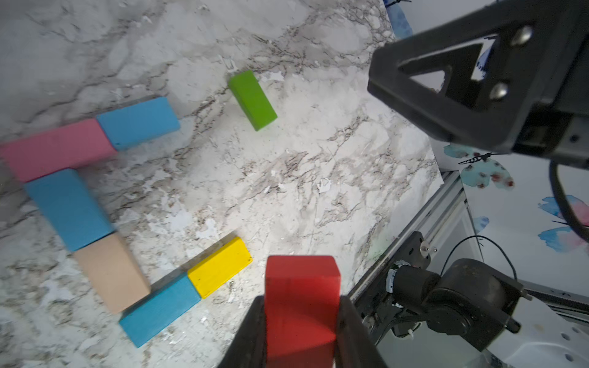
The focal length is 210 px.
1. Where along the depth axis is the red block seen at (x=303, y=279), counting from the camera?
75mm.
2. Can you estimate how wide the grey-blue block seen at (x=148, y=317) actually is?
32mm.
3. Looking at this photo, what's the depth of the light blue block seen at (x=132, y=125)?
189mm.
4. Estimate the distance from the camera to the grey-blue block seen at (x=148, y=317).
189mm.
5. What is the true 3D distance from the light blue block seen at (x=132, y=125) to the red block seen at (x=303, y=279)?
209mm.
